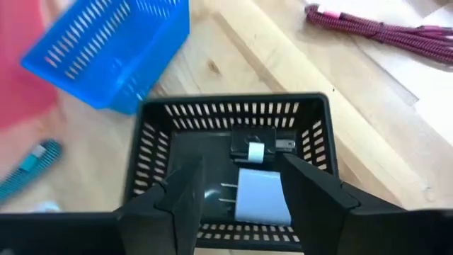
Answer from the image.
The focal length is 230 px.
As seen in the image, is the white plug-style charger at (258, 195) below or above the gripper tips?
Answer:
In the image, the white plug-style charger at (258, 195) is below the gripper tips.
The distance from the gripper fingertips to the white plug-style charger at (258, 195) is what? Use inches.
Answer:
Roughly 3.3 inches.
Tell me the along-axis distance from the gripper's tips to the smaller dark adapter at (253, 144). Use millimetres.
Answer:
About 78 millimetres.
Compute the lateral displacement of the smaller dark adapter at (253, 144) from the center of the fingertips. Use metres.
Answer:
0.012 metres right, approximately.
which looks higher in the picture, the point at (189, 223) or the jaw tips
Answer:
The jaw tips are higher in the picture.
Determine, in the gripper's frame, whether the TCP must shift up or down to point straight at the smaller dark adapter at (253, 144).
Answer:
It's down.
